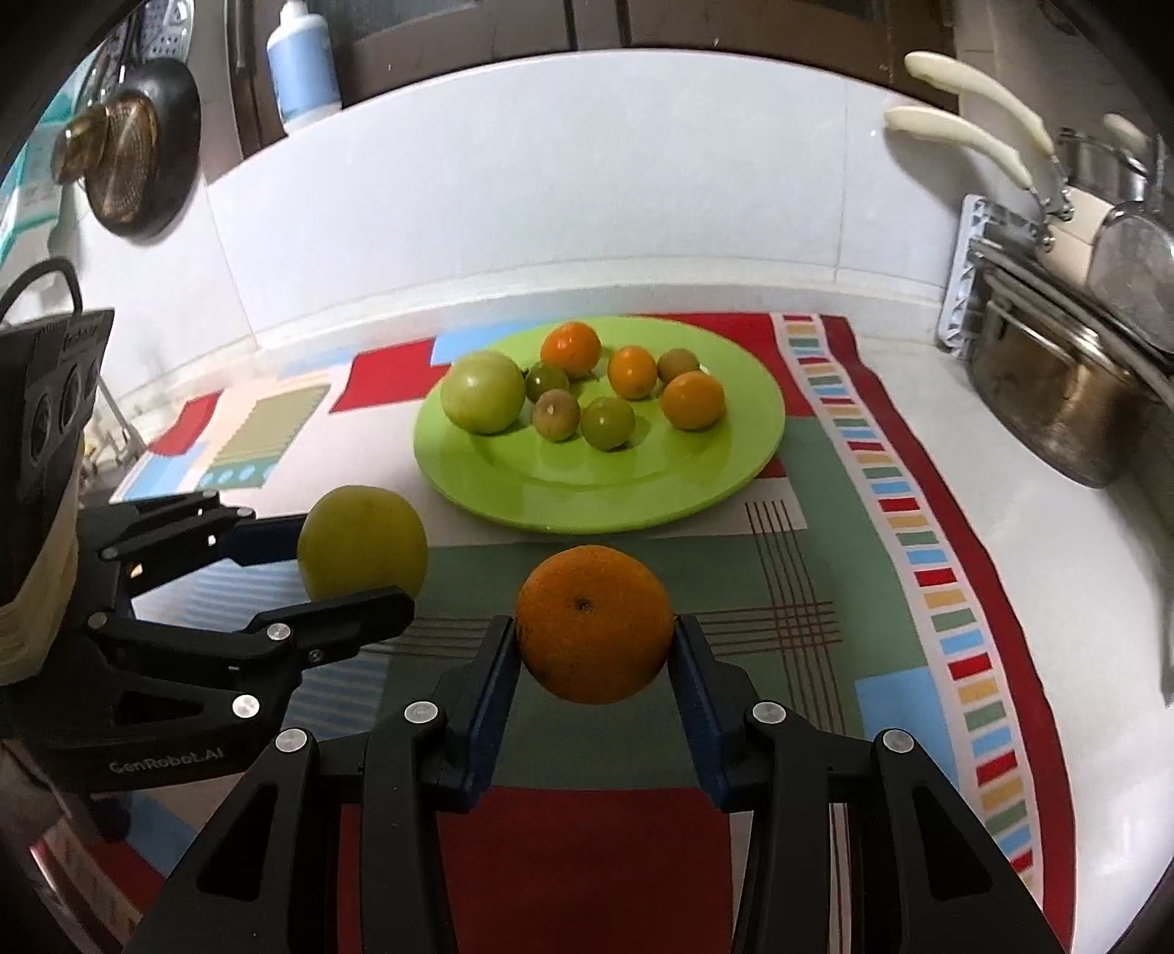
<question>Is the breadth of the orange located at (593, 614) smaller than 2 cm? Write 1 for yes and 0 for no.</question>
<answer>0</answer>
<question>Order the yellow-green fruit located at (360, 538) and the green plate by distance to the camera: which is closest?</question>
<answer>the yellow-green fruit</answer>
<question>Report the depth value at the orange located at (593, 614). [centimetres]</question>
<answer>10.0 cm</answer>
